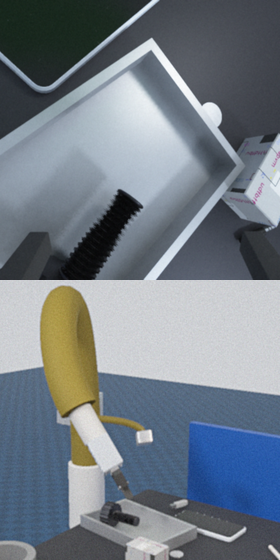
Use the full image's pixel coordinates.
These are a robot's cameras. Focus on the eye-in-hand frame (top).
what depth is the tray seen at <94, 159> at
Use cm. about 16.0 cm
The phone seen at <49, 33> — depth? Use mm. about 154 mm
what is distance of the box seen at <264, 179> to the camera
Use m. about 0.169 m
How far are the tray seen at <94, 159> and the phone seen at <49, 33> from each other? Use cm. about 8.9 cm
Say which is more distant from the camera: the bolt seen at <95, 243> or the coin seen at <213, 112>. the coin
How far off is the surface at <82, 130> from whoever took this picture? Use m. about 0.159 m
